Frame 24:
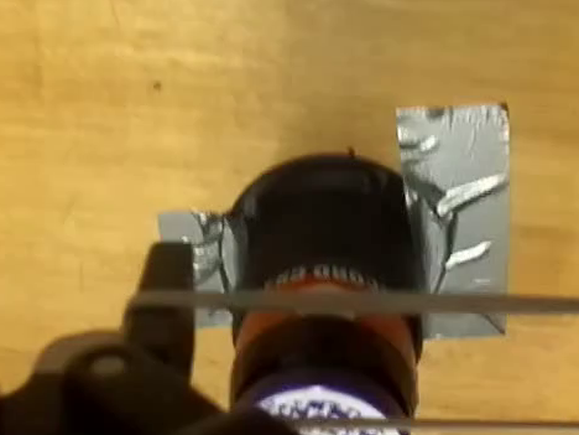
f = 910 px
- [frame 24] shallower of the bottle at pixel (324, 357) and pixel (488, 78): the bottle at pixel (324, 357)
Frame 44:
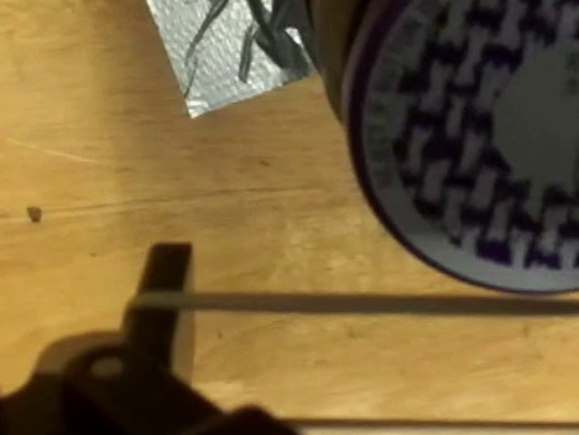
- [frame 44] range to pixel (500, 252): 15cm
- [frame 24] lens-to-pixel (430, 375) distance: 48cm
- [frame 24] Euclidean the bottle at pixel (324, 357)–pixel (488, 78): 15cm
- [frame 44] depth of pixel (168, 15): 26cm
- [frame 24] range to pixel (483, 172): 42cm
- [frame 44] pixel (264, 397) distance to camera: 34cm
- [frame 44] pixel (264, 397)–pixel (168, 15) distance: 15cm
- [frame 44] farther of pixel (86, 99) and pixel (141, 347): pixel (86, 99)
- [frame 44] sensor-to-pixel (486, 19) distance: 13cm
